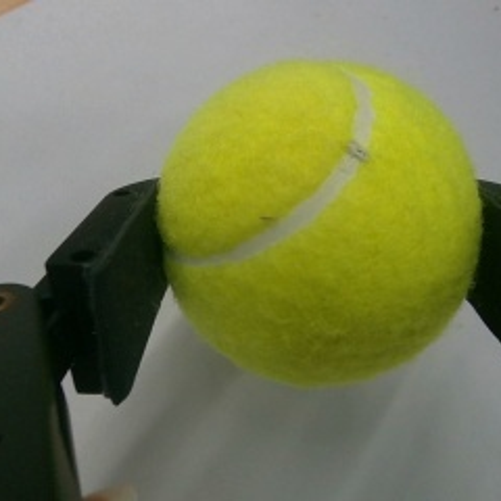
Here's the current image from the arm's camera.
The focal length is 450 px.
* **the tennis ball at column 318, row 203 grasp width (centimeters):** 6.6
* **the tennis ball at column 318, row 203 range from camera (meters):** 0.078
